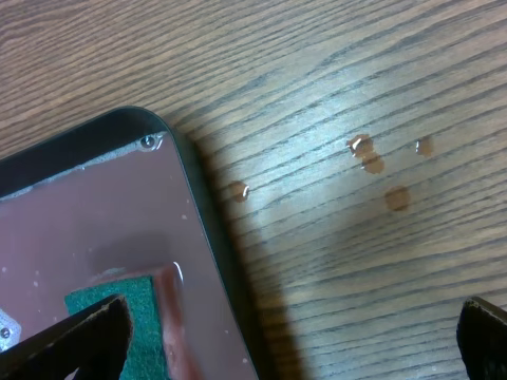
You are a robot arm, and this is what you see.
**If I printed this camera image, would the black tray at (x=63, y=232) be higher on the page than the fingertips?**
Yes.

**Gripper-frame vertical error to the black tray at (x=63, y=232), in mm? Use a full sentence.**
In the end effector's frame, the vertical correction needed to align with the black tray at (x=63, y=232) is 43 mm down.

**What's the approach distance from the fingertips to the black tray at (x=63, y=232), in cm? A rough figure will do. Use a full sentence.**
Measured along the approach axis, the fingertips are short of the black tray at (x=63, y=232) by 11 cm.

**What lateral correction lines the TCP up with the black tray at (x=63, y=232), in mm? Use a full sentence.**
The sideways correction needed to align the end effector with the black tray at (x=63, y=232) is 144 mm left.

